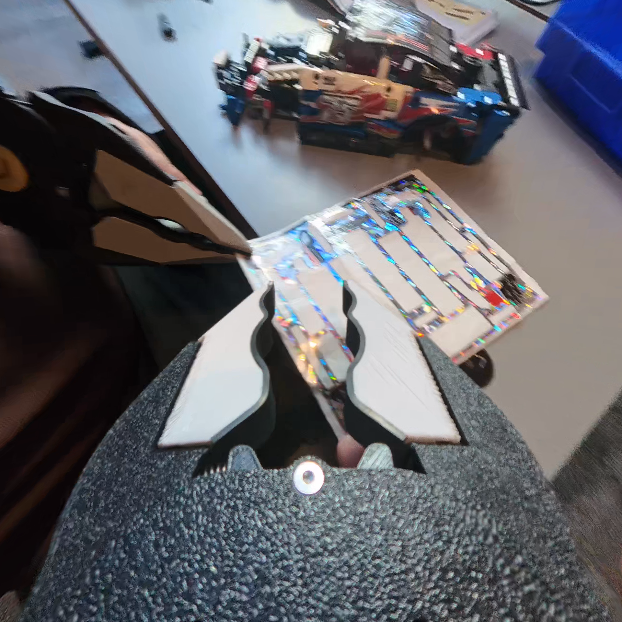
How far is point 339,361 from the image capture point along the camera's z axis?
17.9 centimetres

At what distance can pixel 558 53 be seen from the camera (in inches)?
11.74

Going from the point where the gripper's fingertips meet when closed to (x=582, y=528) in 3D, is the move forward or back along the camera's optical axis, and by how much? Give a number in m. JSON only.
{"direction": "forward", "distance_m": 0.558}

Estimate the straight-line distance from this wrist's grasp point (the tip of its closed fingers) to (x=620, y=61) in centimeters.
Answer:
56.3

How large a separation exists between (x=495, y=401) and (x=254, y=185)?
25.7 cm

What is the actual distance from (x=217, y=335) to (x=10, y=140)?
165 millimetres

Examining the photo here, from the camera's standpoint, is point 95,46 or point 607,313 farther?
point 95,46

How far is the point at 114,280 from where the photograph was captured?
27.4 cm

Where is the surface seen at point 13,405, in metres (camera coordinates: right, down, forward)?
(-0.186, 0.059, 0.163)

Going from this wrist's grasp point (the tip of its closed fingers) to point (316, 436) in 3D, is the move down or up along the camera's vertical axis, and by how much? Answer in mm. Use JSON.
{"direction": "down", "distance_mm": 116}

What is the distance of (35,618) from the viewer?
39mm

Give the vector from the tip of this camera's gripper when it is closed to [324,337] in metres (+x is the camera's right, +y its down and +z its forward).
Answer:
(0.010, 0.033, 0.033)

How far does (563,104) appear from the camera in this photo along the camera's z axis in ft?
1.04

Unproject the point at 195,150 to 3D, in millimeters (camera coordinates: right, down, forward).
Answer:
(-111, -155, 251)

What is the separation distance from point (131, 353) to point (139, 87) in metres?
0.29

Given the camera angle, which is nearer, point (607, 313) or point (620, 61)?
point (607, 313)

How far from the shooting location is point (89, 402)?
212mm

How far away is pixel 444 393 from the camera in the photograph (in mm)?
74

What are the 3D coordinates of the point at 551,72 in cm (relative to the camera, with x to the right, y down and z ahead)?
(28.7, -28.5, 31.2)

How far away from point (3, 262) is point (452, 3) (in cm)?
65.4

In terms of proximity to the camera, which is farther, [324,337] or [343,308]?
[324,337]

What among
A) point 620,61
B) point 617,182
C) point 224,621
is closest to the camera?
point 224,621

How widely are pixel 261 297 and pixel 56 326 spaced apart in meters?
0.18

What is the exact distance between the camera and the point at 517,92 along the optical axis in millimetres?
236

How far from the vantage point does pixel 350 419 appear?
0.249 feet

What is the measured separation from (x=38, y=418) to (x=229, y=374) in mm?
196

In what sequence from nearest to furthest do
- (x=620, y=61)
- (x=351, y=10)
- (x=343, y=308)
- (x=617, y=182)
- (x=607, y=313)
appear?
(x=343, y=308)
(x=607, y=313)
(x=351, y=10)
(x=617, y=182)
(x=620, y=61)
